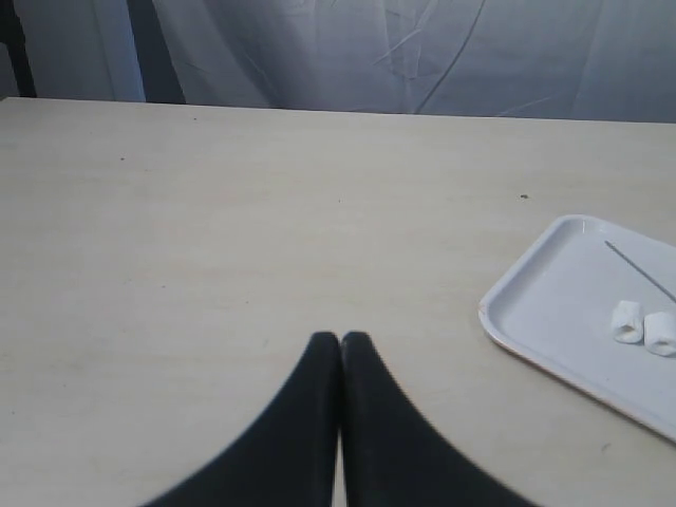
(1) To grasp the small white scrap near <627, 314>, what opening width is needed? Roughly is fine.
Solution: Around 20 mm
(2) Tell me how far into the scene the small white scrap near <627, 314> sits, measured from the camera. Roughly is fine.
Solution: Around 360 mm
